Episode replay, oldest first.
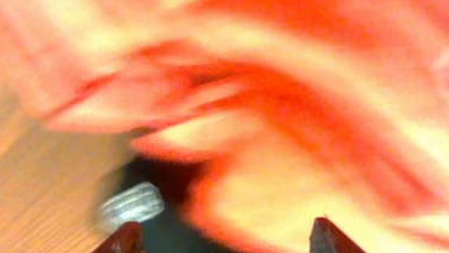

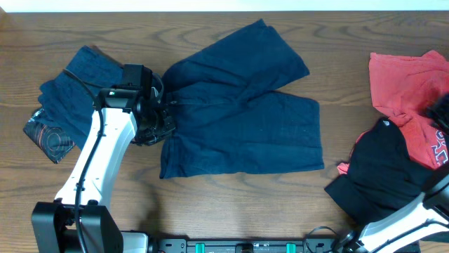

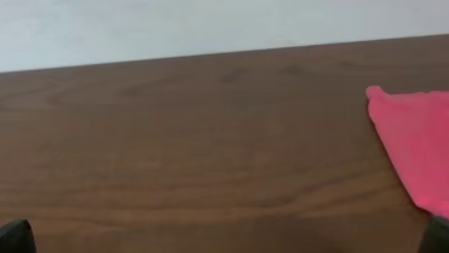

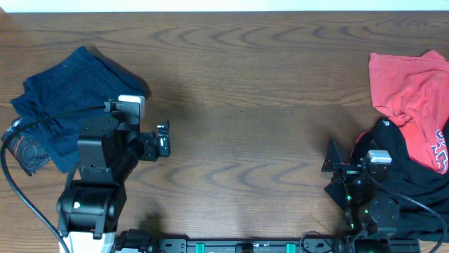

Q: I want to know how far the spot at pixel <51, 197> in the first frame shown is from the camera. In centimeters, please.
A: I'd say 25.0 centimetres.
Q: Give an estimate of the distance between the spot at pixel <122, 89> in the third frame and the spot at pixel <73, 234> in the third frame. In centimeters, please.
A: Just about 25.6 centimetres.
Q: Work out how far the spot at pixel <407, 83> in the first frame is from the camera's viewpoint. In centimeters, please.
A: Close to 15.5 centimetres.
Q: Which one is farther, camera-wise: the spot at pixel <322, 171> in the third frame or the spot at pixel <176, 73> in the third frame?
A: The spot at pixel <176, 73> in the third frame, I'd say.
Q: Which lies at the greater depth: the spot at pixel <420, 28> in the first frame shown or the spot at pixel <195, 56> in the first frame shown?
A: The spot at pixel <195, 56> in the first frame shown is the more distant one.
